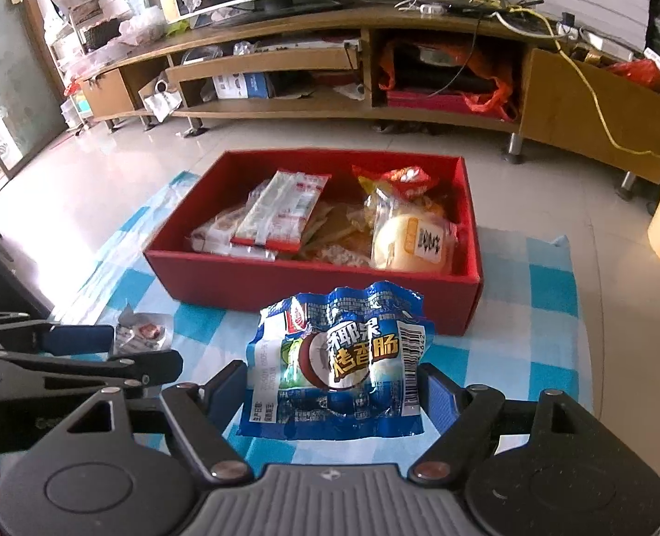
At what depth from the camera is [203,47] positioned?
2.967 ft

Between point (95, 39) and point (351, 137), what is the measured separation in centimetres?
147.2

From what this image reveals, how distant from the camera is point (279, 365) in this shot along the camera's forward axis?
13.0cm

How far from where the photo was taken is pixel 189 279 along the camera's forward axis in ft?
0.953

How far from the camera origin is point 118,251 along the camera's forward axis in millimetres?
396

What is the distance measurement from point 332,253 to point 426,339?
18.0 centimetres

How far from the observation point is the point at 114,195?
105.1 centimetres

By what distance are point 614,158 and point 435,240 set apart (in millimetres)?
743

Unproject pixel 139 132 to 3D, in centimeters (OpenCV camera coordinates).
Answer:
(-90.9, -66.3, 139.4)

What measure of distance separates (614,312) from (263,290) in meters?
0.676

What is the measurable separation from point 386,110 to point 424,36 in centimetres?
23.6

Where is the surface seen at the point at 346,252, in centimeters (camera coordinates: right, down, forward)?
(1.5, -1.4, 30.3)

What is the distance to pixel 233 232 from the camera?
0.304 metres

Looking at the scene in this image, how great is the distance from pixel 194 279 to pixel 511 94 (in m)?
0.900

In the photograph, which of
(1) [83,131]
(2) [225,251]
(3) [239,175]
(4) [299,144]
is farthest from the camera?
(1) [83,131]

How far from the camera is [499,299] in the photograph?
0.287 m

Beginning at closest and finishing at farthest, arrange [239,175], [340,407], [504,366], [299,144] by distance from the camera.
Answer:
[340,407] → [504,366] → [239,175] → [299,144]

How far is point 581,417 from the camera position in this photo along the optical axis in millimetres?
62

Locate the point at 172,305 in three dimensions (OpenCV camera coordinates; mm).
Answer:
(-159, 37, 325)

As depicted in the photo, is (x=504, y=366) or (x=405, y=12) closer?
(x=504, y=366)

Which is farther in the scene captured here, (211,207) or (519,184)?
(519,184)

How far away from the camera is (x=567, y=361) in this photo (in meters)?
0.238

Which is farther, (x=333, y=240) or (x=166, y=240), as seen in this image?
(x=333, y=240)
